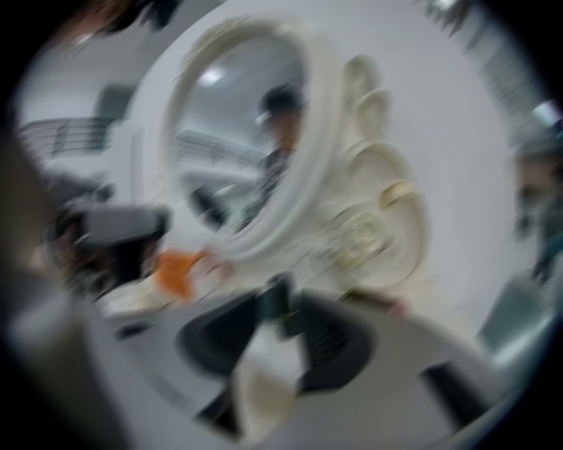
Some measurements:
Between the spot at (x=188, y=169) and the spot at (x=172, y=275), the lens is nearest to the spot at (x=172, y=275).
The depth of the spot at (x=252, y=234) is 7.6 in.
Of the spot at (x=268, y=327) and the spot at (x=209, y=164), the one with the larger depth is the spot at (x=209, y=164).
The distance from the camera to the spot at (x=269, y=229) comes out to 7.1 in.
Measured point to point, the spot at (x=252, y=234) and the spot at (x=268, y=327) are 5.0 in apart.
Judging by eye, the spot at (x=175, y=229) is 9.4 in from the camera.
